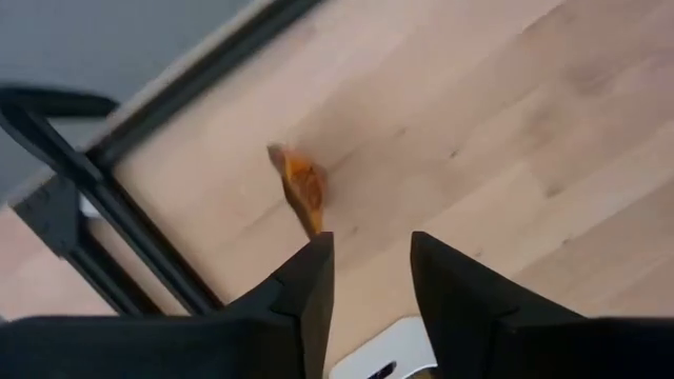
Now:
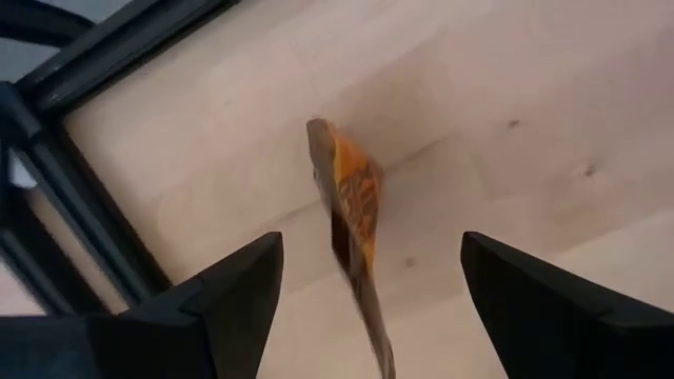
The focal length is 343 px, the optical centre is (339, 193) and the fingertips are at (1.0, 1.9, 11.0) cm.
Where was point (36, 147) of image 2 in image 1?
[97, 188]
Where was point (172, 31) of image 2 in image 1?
[180, 102]
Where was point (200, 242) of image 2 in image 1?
[210, 239]
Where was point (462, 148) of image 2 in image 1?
[373, 151]
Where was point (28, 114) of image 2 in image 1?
[95, 168]
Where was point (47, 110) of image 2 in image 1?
[104, 164]
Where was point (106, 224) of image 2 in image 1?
[149, 235]
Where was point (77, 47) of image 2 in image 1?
[121, 123]
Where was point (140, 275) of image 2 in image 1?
[175, 267]
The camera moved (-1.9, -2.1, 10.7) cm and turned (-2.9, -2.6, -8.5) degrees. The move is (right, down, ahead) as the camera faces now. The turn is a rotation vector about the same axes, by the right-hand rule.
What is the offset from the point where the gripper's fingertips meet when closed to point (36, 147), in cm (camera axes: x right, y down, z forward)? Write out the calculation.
In image 1: (97, 188)
Lens distortion: small
Corrected for the turn = (97, 188) rotated by (2.9, 2.6, 8.5) degrees = (123, 137)
Disparity in x = 123 - 36 = 87 px
Pixels from centre = 123 - 339 = -216 px
Depth = (focal length * move right - pixels from centre * move ahead) / disparity = (343 * (-1.9) - (-216) * 10.7) / 87 = (-651.7 - (-2311.2)) / 87 = 1659.5 / 87 = 19.1 cm
Right of the camera: about -17.2 cm
Down from the camera: about -2.6 cm
From the fingertips = (right, down, depth) - fingertips = (-17.2, -2.6, 19.1) - (1.0, 1.9, 11.0) = (-18.2, -4.5, 8.1) cm
Is that point where the fingertips would close? no
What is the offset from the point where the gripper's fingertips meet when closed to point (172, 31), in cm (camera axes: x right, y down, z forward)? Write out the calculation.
In image 1: (180, 102)
Lens distortion: small
Corrected for the turn = (180, 102) rotated by (2.9, 2.6, 8.5) degrees = (212, 64)
Disparity in x = 212 - 172 = 40 px
Pixels from centre = 212 - 339 = -127 px
Depth = (focal length * move right - pixels from centre * move ahead) / disparity = (343 * (-1.9) - (-127) * 10.7) / 40 = (-651.7 - (-1358.9)) / 40 = 707.2 / 40 = 17.7 cm
Right of the camera: about -8.8 cm
Down from the camera: about -8.5 cm
From the fingertips = (right, down, depth) - fingertips = (-8.8, -8.5, 17.7) - (1.0, 1.9, 11.0) = (-9.8, -10.4, 6.7) cm
Is that point where the fingertips would close? no
